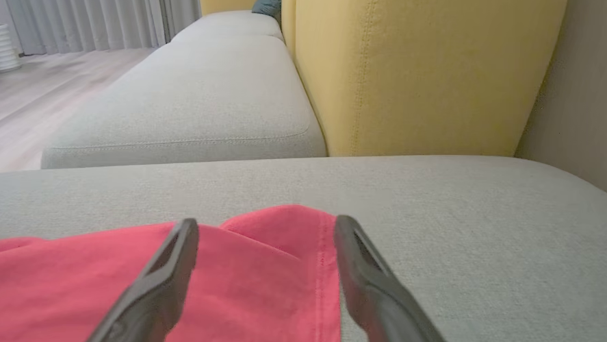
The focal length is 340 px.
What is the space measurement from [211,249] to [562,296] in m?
0.26

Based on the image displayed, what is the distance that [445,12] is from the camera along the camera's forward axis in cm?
49.5

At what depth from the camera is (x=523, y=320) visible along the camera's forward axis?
241 millimetres

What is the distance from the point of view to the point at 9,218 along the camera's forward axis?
31.3 cm

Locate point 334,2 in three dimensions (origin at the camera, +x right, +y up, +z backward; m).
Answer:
(0.053, 0.306, -0.649)

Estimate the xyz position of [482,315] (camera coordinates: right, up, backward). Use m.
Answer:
(0.125, -0.101, -0.242)

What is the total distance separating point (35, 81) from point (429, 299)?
3.12 metres

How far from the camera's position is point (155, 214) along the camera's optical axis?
32.1cm

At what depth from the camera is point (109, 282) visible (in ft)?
0.61

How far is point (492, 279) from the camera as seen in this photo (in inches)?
10.67

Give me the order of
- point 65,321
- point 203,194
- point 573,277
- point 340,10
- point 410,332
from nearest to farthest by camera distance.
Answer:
1. point 410,332
2. point 65,321
3. point 573,277
4. point 203,194
5. point 340,10

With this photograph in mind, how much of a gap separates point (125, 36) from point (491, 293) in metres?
4.02

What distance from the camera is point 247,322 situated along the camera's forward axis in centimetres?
18.9

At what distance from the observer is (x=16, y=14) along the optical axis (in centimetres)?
316.7

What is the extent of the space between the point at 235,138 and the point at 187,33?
1403 millimetres

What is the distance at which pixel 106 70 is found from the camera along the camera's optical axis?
2.59 m

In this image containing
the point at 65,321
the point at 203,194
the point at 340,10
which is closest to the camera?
the point at 65,321

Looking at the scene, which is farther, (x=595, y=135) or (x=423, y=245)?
(x=595, y=135)

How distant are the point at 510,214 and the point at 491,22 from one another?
11.52 inches

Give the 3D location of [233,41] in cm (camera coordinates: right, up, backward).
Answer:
(-28.4, 51.6, -136.5)

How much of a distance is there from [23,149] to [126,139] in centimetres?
116.0

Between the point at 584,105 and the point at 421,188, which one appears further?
the point at 584,105

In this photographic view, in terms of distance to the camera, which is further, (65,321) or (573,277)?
(573,277)
